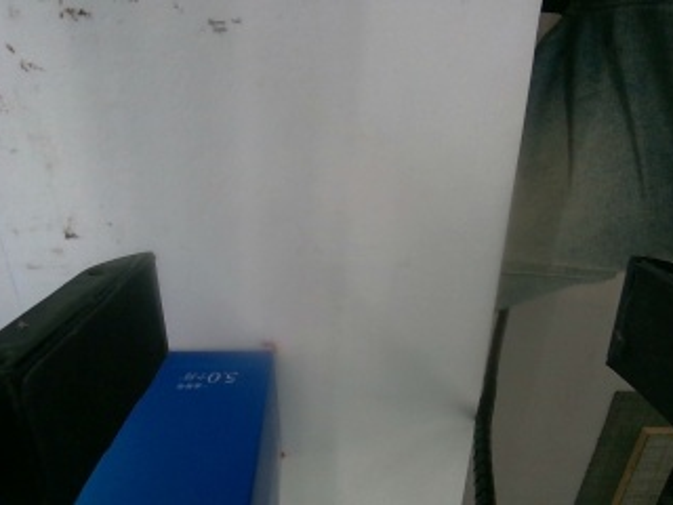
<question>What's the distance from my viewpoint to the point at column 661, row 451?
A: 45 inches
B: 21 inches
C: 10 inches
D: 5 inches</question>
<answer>A</answer>
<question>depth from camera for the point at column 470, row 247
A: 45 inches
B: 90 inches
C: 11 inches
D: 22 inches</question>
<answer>C</answer>
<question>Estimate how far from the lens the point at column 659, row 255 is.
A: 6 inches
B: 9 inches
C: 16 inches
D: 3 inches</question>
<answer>C</answer>
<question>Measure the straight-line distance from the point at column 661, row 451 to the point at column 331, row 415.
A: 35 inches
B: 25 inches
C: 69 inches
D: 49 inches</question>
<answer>D</answer>
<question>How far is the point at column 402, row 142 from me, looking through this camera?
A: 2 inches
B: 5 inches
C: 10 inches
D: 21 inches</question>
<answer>C</answer>
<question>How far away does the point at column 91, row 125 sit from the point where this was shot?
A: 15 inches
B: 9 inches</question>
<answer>B</answer>
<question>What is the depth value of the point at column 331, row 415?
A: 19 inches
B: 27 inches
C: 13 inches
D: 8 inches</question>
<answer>C</answer>
